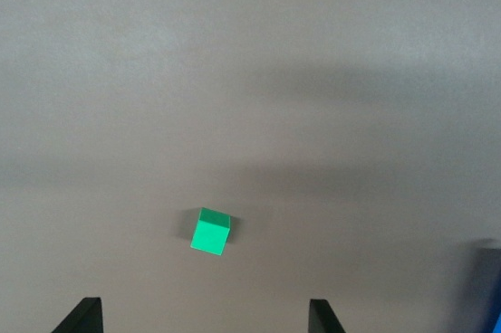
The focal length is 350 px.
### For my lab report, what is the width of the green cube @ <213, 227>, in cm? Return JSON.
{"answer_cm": 3.5}

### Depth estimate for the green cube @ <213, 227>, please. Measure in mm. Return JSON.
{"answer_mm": 377}

